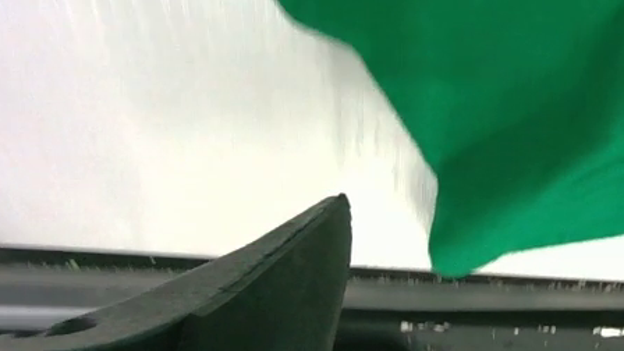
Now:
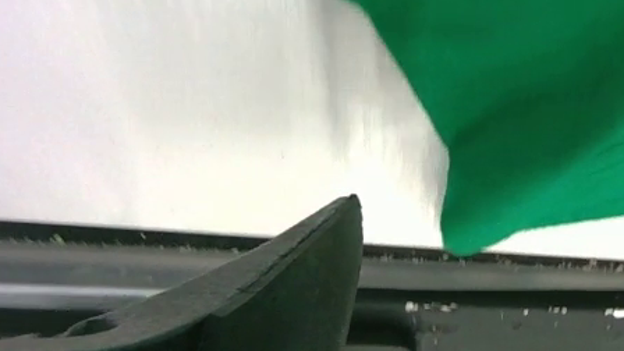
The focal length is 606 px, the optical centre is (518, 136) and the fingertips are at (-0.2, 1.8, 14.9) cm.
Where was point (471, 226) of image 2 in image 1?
[459, 249]
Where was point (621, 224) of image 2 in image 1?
[604, 246]
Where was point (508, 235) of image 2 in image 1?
[495, 257]
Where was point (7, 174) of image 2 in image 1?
[23, 201]
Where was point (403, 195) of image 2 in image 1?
[395, 221]
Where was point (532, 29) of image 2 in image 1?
[511, 66]
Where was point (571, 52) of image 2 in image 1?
[548, 86]
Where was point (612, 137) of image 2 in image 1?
[590, 163]
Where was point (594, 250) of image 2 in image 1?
[580, 271]
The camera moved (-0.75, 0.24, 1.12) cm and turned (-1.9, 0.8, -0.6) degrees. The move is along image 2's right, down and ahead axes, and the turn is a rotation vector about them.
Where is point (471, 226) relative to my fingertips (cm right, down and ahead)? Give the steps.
In image 1: (459, 249)
Lens distortion: small
With the camera's turn undone = (459, 249) rotated by (1.9, -0.8, 0.6) degrees = (450, 228)
Parallax in x = 450 − 471 = -21 px
Pixels from centre = 450 − 518 = -68 px
Depth = (focal length × move right − pixels from centre × move ahead) / parallax = (606 × (-0.75) − (-68) × 1.12) / (-21) = (-454.5 − (-76.16)) / (-21) = -378.34 / (-21) = 18.0 cm
Right of the camera = (x − centre x) × depth / focal length = (471 − 518) × 18.0 / 606 = -1.4 cm
Down from the camera = (y − centre y) × depth / focal length = (226 − 136) × 18.0 / 606 = 2.7 cm
From the fingertips = (right, down, depth) − fingertips = (-1.4, 2.7, 18.0) − (-0.2, 1.8, 14.9) = (-1.2, 0.9, 3.1) cm
Would the fingertips close on that exact spot? no
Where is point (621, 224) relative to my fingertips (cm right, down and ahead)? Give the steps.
In image 1: (604, 246)
Lens distortion: small
With the camera's turn undone = (604, 246) rotated by (1.9, -0.8, 0.6) degrees = (594, 226)
Parallax in x = 594 − 621 = -27 px
Pixels from centre = 594 − 518 = 76 px
Depth = (focal length × move right − pixels from centre × move ahead) / parallax = (606 × (-0.75) − 76 × 1.12) / (-27) = (-454.5 − 85.12) / (-27) = -539.62 / (-27) = 20.0 cm
Right of the camera = (x − centre x) × depth / focal length = (621 − 518) × 20.0 / 606 = 3.4 cm
Down from the camera = (y − centre y) × depth / focal length = (224 − 136) × 20.0 / 606 = 2.9 cm
From the fingertips = (right, down, depth) − fingertips = (3.4, 2.9, 20.0) − (-0.2, 1.8, 14.9) = (3.6, 1.1, 5.1) cm
Would the fingertips close on that exact spot? no
